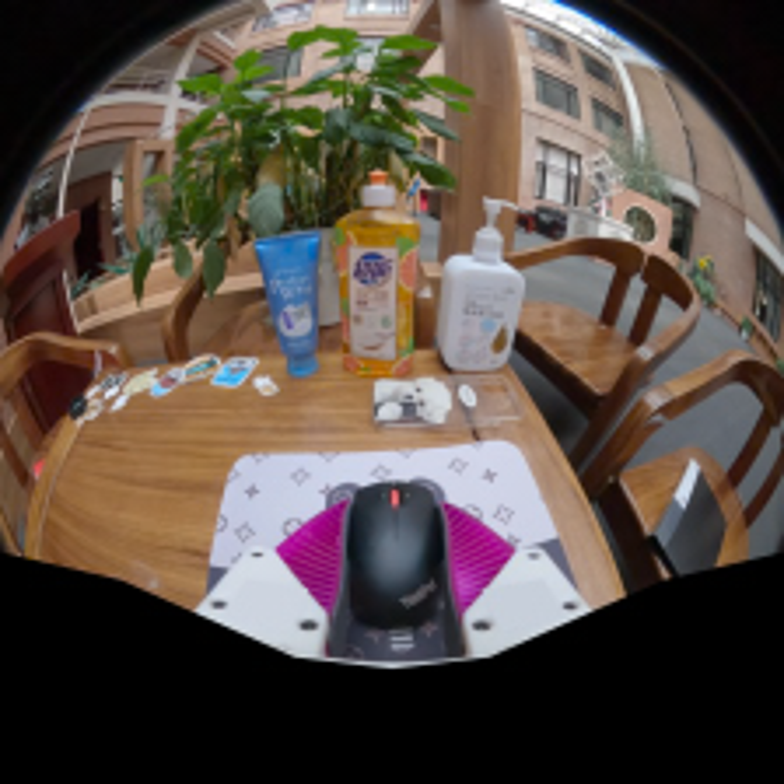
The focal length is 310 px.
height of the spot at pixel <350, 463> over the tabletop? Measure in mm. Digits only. 0
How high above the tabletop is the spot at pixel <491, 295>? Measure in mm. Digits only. 97
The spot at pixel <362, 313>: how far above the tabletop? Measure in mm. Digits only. 76
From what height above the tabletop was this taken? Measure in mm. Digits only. 205
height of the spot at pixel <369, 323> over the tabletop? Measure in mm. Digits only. 66
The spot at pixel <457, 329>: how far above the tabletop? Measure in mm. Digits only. 56
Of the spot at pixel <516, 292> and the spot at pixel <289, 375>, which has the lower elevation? spot at pixel <289, 375>
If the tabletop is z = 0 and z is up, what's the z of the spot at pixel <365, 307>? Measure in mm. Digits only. 83
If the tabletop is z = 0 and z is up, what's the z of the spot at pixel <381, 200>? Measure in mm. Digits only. 189
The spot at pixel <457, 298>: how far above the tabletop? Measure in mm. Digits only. 91
